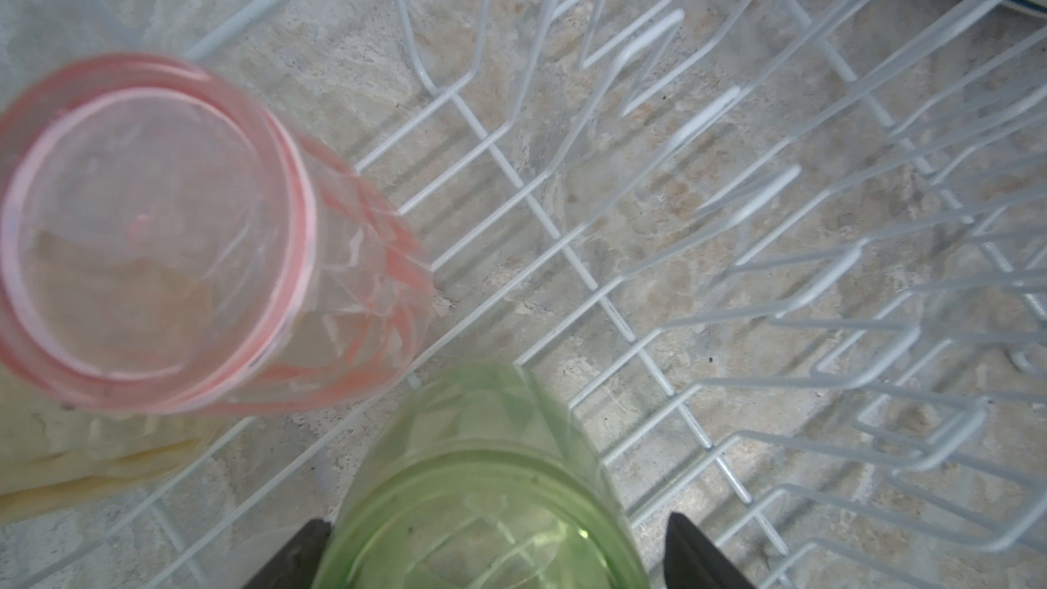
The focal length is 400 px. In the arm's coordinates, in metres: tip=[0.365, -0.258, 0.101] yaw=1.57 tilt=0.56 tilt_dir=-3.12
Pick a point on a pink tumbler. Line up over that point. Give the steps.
Pink tumbler: pixel (187, 267)
Where the gripper would land: (488, 450)
Error right in the picture ≈ -0.056 m
Error up in the picture ≈ 0.058 m
Picture right, in the arm's axes = (cos(yaw), sin(yaw)) = (cos(1.57), sin(1.57)) = (0.001, 1.000)
Picture up, in the arm's axes = (-sin(yaw), cos(yaw)) = (-1.000, 0.001)
Move = error right × picture right + error up × picture up = -0.056 × (0.001, 1.000) + 0.058 × (-1.000, 0.001) = (-0.058, -0.056) m
New position = tip + move = (0.365, -0.258) + (-0.058, -0.056) = (0.307, -0.314) m
Distance to move = √((-0.058)² + (-0.056)²) = 0.081 m
Already lined up (within 0.02 m)? 0.081 ≥ 0.02, so no
